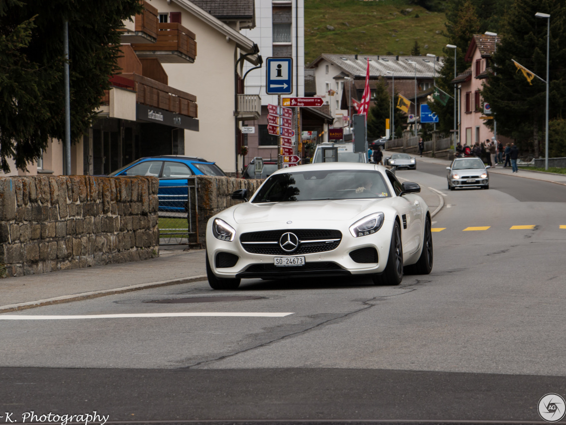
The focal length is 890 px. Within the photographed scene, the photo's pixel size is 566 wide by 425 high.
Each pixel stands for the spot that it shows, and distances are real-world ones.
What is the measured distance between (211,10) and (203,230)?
3385 centimetres

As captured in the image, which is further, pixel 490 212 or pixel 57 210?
pixel 490 212

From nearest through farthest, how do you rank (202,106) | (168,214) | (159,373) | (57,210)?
(159,373), (57,210), (168,214), (202,106)

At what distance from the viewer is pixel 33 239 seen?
41.0ft

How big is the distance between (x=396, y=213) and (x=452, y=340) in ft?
12.3

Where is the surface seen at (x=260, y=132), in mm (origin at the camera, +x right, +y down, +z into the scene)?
(-1577, -5610, 62263)

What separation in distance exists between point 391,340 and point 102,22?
444 inches

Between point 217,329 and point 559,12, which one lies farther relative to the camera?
point 559,12

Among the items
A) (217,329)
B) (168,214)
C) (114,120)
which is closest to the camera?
(217,329)

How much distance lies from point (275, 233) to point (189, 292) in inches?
59.6

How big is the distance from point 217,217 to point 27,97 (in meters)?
5.63

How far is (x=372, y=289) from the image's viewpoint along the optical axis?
10023 mm

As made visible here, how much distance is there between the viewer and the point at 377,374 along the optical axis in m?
5.46

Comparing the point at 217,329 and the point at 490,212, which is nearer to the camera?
the point at 217,329

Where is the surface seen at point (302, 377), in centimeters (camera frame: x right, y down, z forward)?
(12, 100, 542)

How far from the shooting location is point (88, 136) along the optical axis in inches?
688

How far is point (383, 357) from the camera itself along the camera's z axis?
5.99 metres

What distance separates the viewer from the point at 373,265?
9.91 meters

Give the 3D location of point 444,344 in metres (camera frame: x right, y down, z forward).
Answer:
(1.17, 0.96, 6.42)

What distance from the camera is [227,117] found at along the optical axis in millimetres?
46274

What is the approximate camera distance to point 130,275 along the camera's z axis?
41.7ft

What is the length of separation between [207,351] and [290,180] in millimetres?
5298

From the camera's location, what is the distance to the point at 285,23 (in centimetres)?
7705
